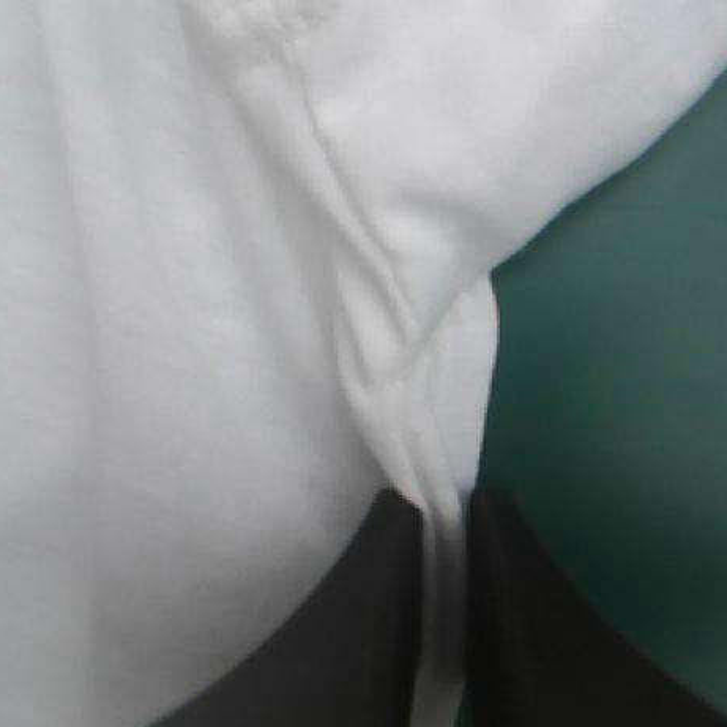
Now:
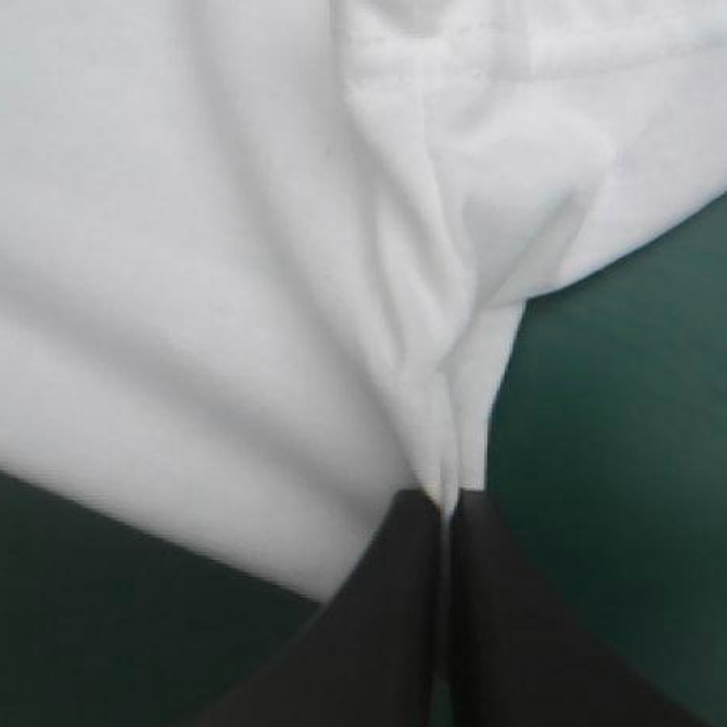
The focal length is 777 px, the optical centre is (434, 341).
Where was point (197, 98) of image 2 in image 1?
out of view
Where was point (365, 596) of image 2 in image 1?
on the gripper
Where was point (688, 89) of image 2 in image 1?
out of view
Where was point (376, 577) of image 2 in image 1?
on the gripper
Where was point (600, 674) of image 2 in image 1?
on the gripper
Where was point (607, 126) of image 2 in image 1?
out of view
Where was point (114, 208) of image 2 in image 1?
out of view
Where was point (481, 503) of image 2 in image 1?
on the gripper
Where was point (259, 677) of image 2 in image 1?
on the gripper
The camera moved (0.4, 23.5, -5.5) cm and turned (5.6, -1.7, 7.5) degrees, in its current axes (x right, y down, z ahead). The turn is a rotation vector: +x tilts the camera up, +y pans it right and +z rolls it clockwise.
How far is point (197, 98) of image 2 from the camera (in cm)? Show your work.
Same point in image 1: out of view, so can't triangulate
Depth by eye ≈ 15.8 cm
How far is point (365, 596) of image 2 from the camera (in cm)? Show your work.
Same point in image 1: it moves with the camera, so can't triangulate
Depth by eye ≈ 8.7 cm
